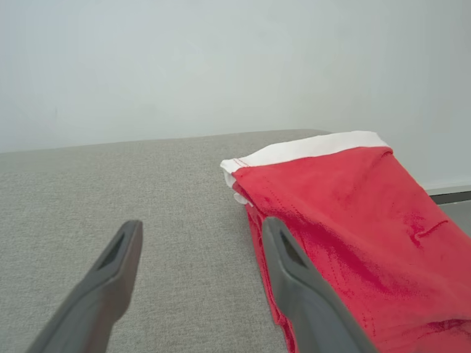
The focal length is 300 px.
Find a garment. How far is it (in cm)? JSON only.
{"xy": [431, 297], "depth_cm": 17.4}
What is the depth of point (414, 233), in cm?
22.9
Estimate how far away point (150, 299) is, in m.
0.226
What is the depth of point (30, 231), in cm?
27.7
